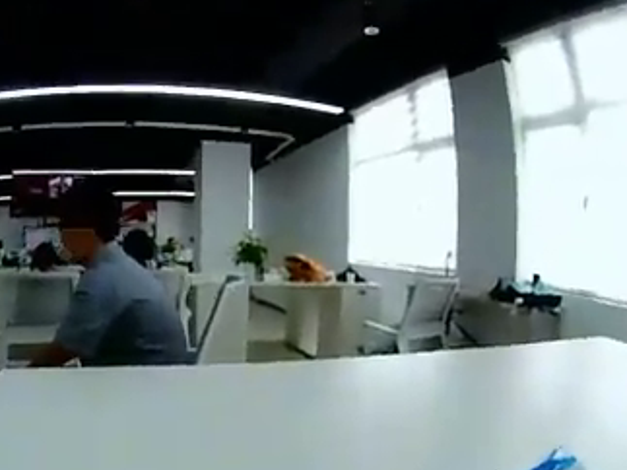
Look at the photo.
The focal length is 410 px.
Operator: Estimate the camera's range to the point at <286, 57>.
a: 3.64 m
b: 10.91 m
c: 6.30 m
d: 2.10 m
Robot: a: 3.64 m
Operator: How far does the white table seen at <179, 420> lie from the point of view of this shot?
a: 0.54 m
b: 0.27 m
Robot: a: 0.54 m
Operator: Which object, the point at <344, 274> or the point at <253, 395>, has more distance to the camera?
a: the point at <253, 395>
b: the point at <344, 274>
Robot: b: the point at <344, 274>
